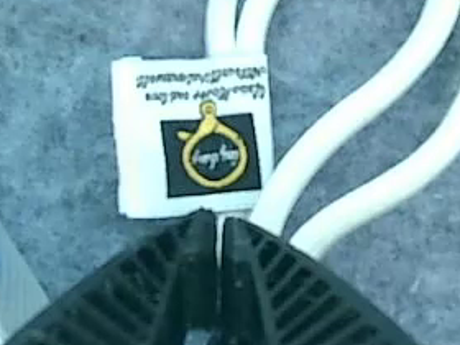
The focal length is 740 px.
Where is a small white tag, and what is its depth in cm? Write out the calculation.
Location: (191, 117)
Opposite edges: (115, 138), (271, 133)
Apparent span = sqrt((271 - 115)^2 + (138 - 133)^2) = 156 px
Physical span: about 2.9 cm
Depth = focal length * physical span / apparent span = 740 * 2.9 / 156 = 13.8 cm
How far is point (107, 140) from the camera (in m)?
0.144
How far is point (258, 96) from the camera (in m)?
0.139
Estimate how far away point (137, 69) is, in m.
0.139
